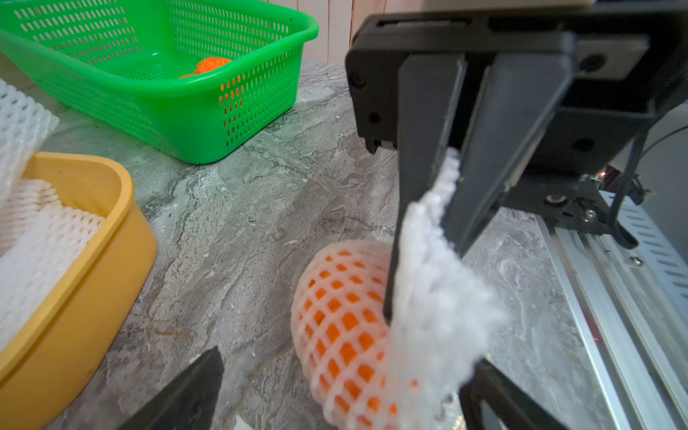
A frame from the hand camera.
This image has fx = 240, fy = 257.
Please report the distance between the lens and the spot at pixel x=250, y=149. Answer in inches. Use a full sentence. -> The spot at pixel x=250, y=149 sits 11.5in from the camera.
Please report the distance between the lens and the spot at pixel x=71, y=235. Answer in inches. Use a full sentence. -> The spot at pixel x=71, y=235 sits 6.5in from the camera.
Please report the distance between the lens and the spot at pixel x=236, y=296. Answer in inches. Use a full sentence. -> The spot at pixel x=236, y=296 sits 7.1in from the camera.
Please report the distance between the lens and the spot at pixel x=135, y=362. Answer in inches. Use a full sentence. -> The spot at pixel x=135, y=362 sits 6.0in from the camera.
Please report the distance between the lens and the spot at pixel x=101, y=24. Answer in inches. Use a full sentence. -> The spot at pixel x=101, y=24 sits 14.3in from the camera.
Please report the distance between the lens and the spot at pixel x=95, y=175. Answer in inches. Use a full sentence. -> The spot at pixel x=95, y=175 sits 6.8in from the camera.
